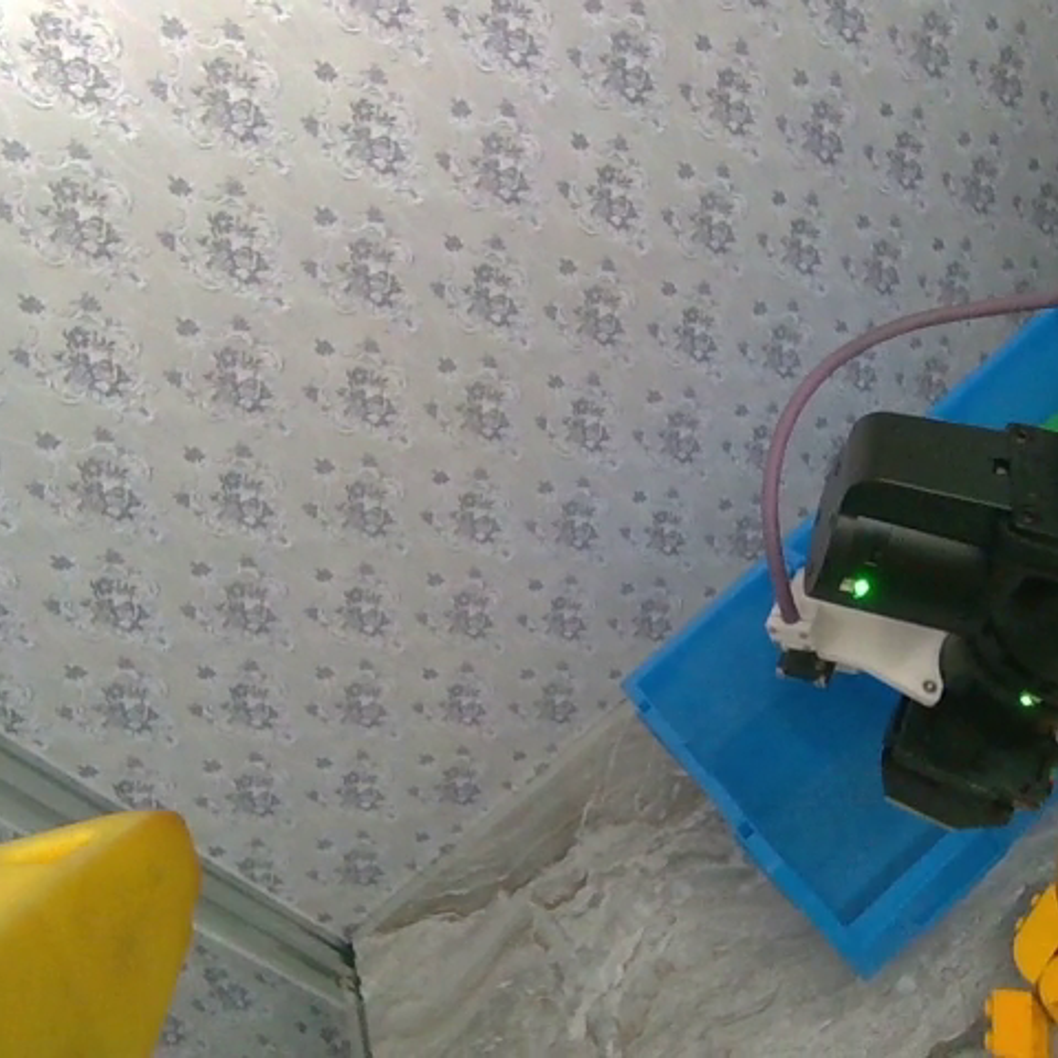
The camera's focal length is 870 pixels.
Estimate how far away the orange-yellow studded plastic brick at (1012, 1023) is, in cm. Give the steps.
Physical size ≈ 2.9 cm
Opposite edges: (990, 1023), (1048, 1023)
Size in the image = 1048 − 990 = 58 px
Distance from the camera = focal length × physical size ÷ size in the image = 870 × 2.9 ÷ 58 = 43.5 cm
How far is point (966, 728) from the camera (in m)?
0.350
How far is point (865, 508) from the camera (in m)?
0.281
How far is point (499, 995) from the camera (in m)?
0.650
